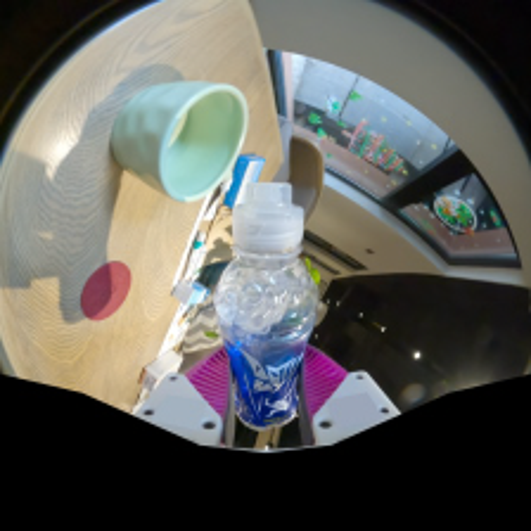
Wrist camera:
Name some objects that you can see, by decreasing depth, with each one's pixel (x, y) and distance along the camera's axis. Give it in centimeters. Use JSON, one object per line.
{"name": "beige chair", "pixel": [304, 164], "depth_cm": 123.4}
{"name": "blue box", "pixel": [247, 169], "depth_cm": 34.4}
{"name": "red round coaster", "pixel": [105, 290], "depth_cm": 19.8}
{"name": "light green cup", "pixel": [183, 138], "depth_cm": 17.6}

